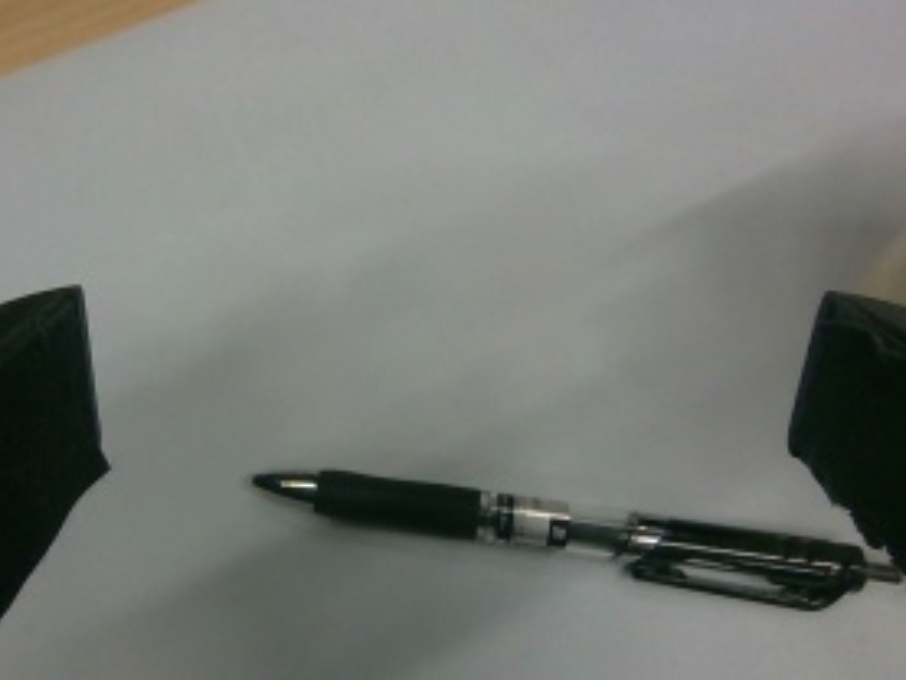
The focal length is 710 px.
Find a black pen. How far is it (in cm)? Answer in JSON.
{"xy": [574, 534], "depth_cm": 16.6}
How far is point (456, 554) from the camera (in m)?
0.169
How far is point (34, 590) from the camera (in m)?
0.170
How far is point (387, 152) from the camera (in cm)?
22.3
